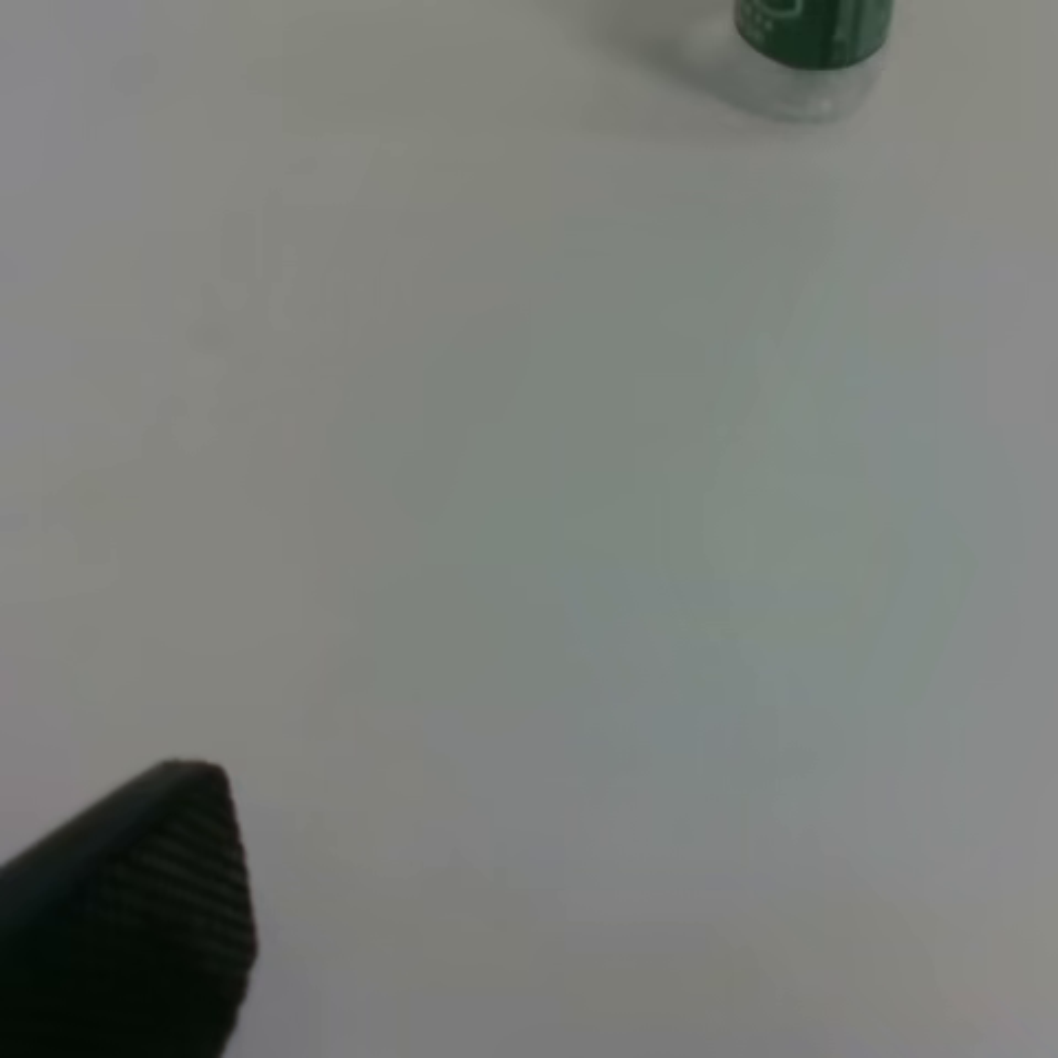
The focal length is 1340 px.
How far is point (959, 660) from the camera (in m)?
0.340
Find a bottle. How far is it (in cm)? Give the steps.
Pixel: (810, 60)
Edges: (739, 60), (880, 60)
Size in pixels = 880 - 739 = 141 px
Real size ~ 5.1 cm
Distance from the camera = focal length * real size / size in pixels = 1340 * 5.1 / 141 = 48.5 cm
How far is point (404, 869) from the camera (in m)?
0.302
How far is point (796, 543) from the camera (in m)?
0.358
